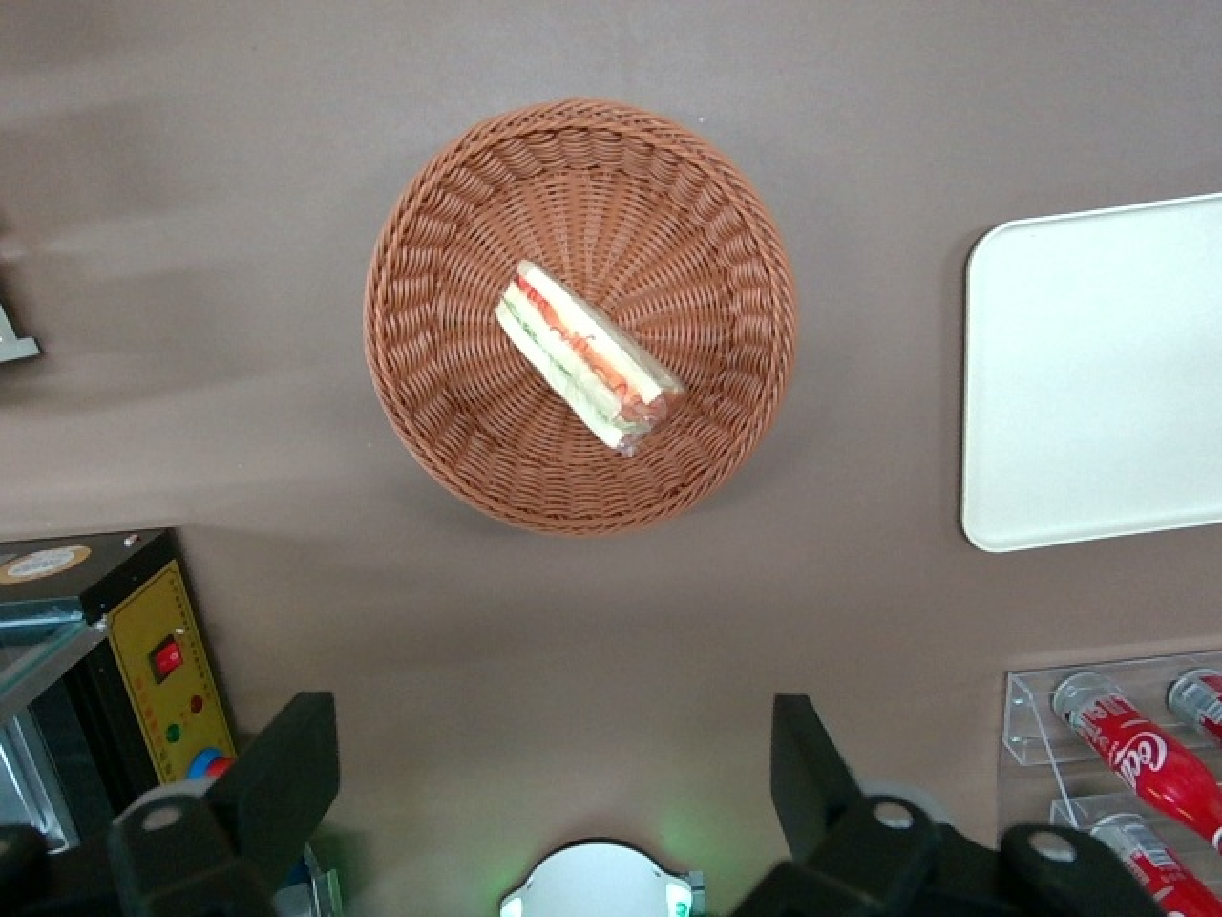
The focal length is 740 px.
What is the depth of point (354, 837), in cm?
70.5
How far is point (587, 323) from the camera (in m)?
0.474
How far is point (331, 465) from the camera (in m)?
0.585
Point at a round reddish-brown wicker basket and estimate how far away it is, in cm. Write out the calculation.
Pixel: (443, 213)
Endpoints: (579, 100), (579, 533)
Apparent span = 533 − 100 = 433 px
True span ≈ 29.1 cm
Distance from the camera = focal length × true span / apparent span = 740 × 29.1 / 433 = 49.7 cm
